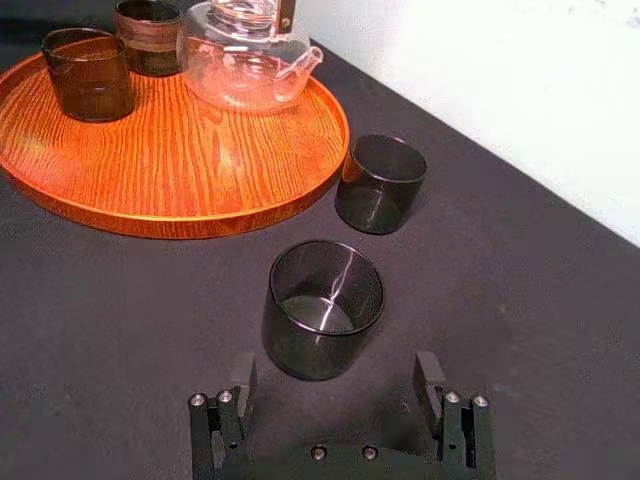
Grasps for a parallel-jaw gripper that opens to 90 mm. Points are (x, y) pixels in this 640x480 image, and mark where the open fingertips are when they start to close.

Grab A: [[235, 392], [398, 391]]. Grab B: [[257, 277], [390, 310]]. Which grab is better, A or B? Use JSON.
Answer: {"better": "B", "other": "slips"}

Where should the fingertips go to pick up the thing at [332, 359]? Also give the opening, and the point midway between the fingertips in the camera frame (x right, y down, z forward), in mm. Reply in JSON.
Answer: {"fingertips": [[251, 288], [389, 335]], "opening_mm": 88, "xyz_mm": [-2, 40, 238]}

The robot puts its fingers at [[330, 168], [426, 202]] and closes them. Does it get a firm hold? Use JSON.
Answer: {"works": true}

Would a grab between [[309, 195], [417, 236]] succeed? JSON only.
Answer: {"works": false, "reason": "slips"}

